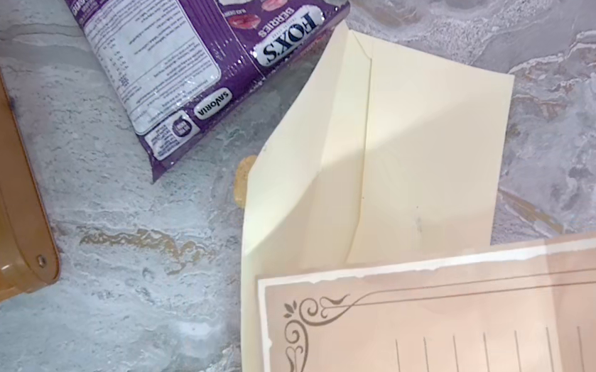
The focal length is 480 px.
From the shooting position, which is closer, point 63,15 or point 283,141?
point 283,141

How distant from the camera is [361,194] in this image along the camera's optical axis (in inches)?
11.08

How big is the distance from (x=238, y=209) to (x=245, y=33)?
9.0 cm

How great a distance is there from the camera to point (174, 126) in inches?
10.92

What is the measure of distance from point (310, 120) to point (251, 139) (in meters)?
0.04

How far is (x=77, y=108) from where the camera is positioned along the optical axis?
0.29m

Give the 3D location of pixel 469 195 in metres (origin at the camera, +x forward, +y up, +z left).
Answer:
(0.282, -0.006, -0.107)

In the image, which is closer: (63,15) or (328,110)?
(328,110)

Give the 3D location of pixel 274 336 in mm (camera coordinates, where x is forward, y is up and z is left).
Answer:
(216, -64, 9)

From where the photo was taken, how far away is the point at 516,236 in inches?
10.92

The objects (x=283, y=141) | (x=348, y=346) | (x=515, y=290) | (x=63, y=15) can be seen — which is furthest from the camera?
(x=63, y=15)

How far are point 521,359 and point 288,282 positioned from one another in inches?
4.00

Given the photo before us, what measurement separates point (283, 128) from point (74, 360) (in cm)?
15.8

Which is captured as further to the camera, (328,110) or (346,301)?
(328,110)

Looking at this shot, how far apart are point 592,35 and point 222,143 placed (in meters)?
0.26

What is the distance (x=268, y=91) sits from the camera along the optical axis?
297 millimetres

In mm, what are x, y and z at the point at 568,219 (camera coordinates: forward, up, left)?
(280, -19, -172)

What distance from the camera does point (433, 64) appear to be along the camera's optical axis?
0.983 ft

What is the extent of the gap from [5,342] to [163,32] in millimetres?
171

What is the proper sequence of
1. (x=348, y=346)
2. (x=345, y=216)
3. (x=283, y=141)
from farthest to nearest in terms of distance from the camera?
(x=345, y=216), (x=283, y=141), (x=348, y=346)

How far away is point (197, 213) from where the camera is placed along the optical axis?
282 millimetres

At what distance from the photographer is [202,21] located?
263 millimetres

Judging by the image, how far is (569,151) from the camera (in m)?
0.29
